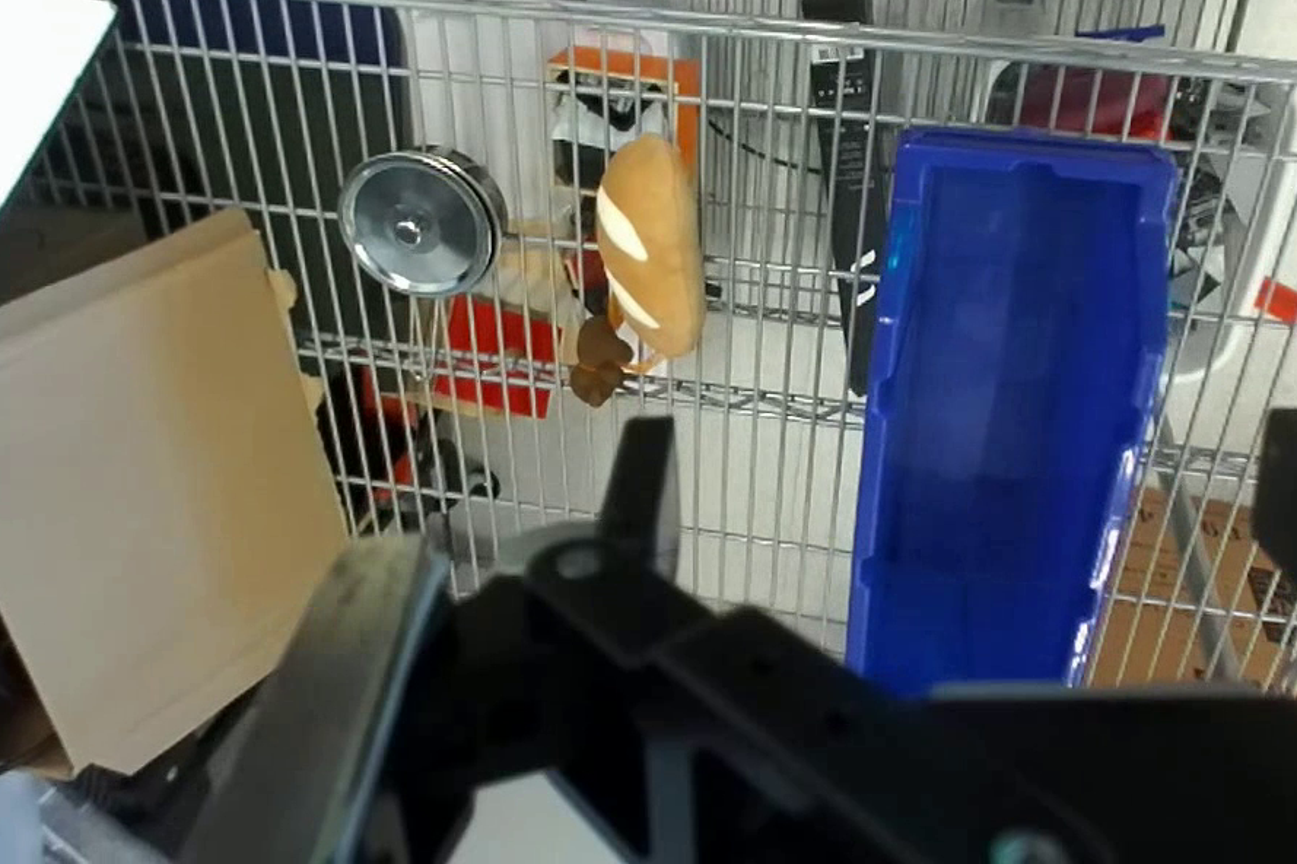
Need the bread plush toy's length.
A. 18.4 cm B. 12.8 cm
B.

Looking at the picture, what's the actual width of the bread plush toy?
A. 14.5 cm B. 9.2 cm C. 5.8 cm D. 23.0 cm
C.

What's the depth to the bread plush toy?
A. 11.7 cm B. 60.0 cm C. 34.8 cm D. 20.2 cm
B.

